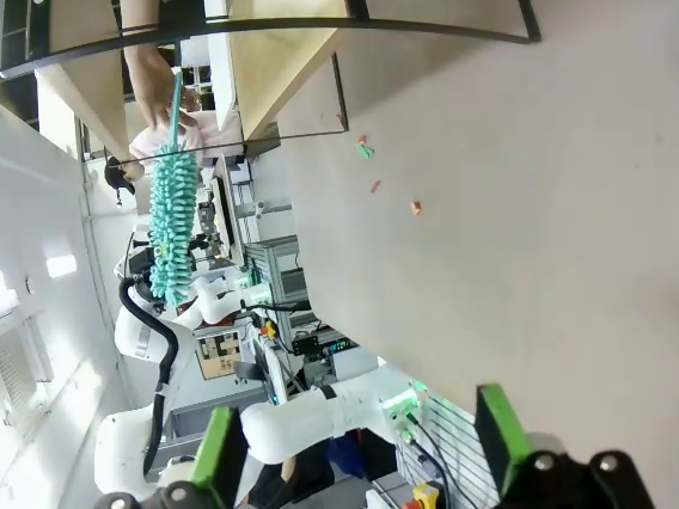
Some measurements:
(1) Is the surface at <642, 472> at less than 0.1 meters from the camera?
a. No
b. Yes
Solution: a.
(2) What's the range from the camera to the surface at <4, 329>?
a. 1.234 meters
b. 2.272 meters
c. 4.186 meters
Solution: b.
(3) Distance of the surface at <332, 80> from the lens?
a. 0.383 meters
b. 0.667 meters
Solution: b.
